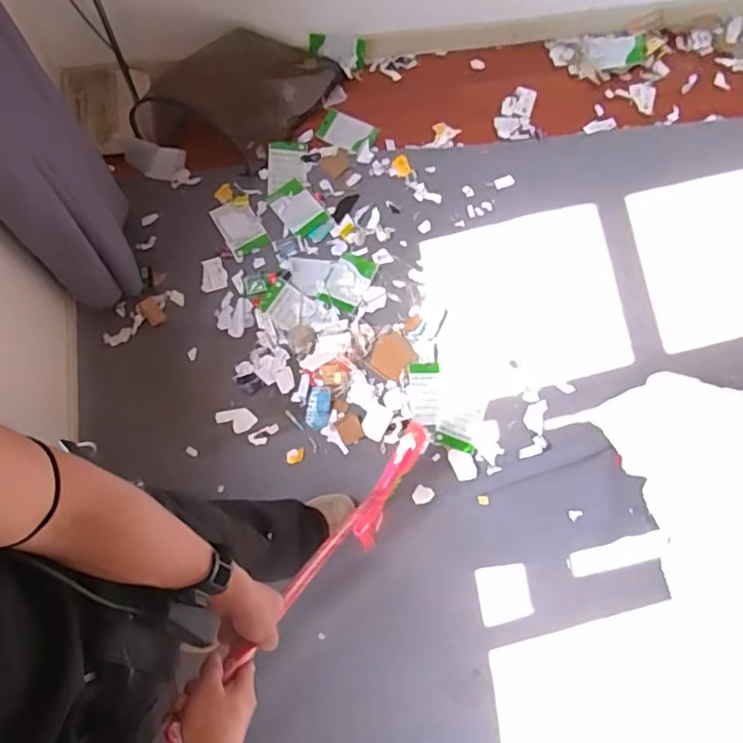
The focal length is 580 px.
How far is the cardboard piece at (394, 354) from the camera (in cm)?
164.2
